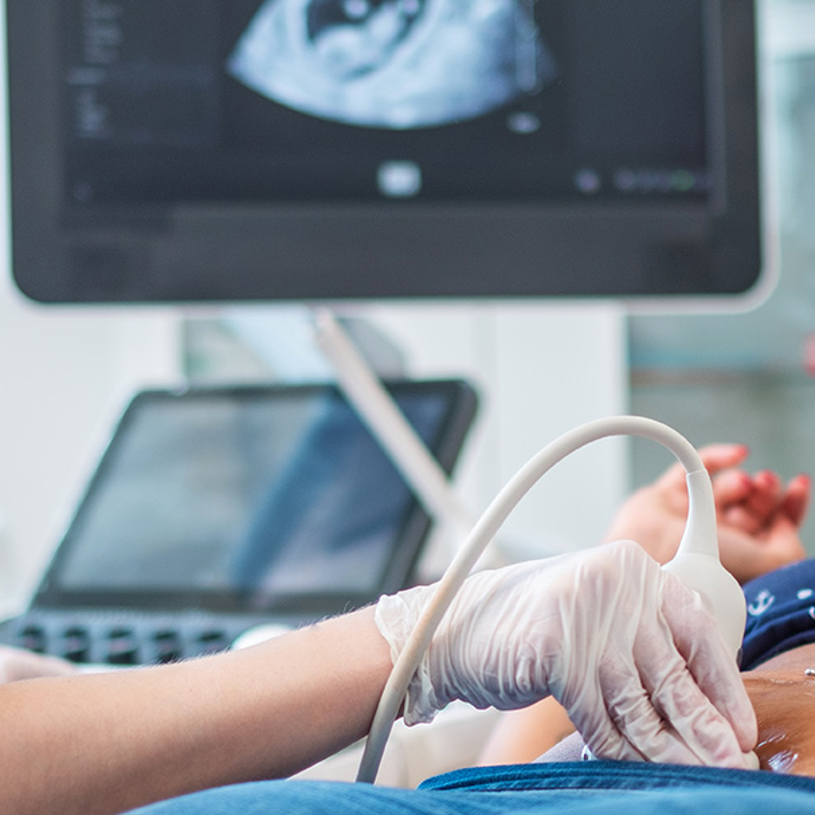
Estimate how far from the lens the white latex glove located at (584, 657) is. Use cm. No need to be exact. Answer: 84
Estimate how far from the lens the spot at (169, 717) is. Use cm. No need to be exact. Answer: 85
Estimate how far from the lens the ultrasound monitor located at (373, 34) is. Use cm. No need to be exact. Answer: 130
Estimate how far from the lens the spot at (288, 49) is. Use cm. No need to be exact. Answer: 129
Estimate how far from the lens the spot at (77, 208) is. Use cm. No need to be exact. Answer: 125
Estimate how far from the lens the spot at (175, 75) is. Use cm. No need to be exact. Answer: 127
